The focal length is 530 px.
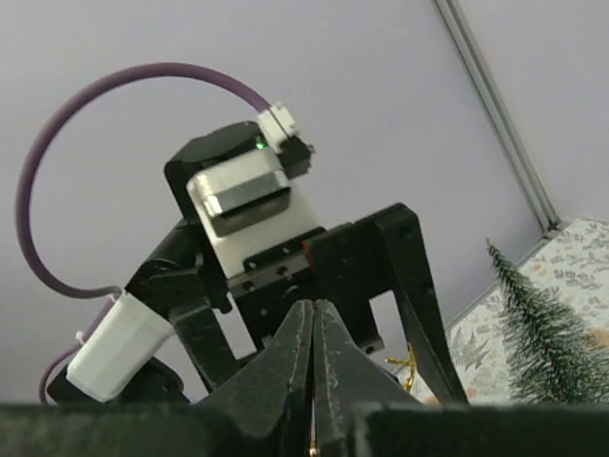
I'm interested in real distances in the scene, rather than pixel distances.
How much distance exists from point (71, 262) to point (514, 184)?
2.790 ft

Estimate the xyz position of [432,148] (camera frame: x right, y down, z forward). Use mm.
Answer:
(245, -153, 1001)

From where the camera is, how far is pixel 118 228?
2.757ft

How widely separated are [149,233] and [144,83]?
23.4cm

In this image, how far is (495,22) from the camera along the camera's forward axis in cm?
88.2

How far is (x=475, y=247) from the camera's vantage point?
1.076 metres

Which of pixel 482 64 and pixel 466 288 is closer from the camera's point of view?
pixel 482 64

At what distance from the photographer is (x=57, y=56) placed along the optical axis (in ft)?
2.531

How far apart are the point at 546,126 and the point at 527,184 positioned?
15.8cm

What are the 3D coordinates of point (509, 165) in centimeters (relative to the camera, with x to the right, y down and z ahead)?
(41.8, -12.9, 106.5)

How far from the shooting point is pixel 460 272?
107.6cm

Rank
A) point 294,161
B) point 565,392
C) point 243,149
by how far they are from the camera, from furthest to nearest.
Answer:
point 565,392 > point 243,149 > point 294,161

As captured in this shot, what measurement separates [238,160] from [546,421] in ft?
0.763

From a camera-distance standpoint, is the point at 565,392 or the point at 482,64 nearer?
the point at 565,392

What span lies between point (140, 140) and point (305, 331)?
0.769 meters

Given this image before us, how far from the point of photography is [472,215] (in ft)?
3.475

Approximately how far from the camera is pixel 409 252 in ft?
0.914

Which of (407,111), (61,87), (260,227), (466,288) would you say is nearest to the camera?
(260,227)

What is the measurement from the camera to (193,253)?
1.267ft

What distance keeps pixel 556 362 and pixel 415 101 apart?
0.674 metres

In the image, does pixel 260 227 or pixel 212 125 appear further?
pixel 212 125

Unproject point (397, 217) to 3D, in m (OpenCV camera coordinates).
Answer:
(0.049, -0.006, 0.277)

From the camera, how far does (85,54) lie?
0.782 metres
